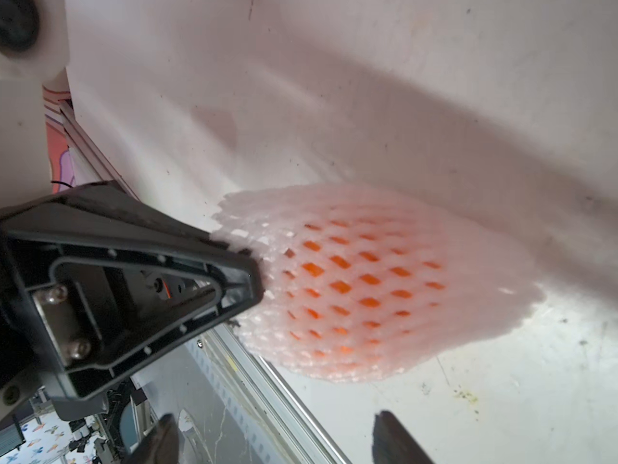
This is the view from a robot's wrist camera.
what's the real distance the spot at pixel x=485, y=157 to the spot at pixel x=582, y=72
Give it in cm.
about 3.0 cm
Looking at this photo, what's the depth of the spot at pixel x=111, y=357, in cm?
about 11.4 cm
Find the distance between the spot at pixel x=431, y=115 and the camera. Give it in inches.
about 5.0 in
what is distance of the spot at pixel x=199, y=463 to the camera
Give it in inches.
about 20.4 in
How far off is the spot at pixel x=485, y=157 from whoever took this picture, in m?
about 0.118 m
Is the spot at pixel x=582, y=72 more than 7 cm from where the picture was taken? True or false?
true
